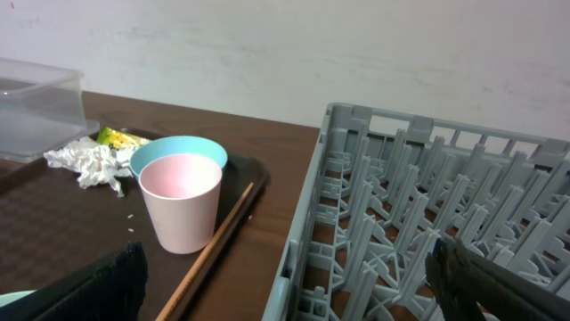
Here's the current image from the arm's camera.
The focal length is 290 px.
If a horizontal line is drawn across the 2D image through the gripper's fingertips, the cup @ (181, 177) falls above it.
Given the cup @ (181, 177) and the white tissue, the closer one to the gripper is the cup.
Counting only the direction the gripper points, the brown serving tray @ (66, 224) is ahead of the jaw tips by 18.2 centimeters.
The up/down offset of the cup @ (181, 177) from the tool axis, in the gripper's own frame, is 7.3 centimeters down.
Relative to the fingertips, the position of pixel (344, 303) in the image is lower.
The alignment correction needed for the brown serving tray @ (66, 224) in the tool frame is 23.8 centimeters to the left and 12.4 centimeters down.
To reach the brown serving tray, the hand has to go left.
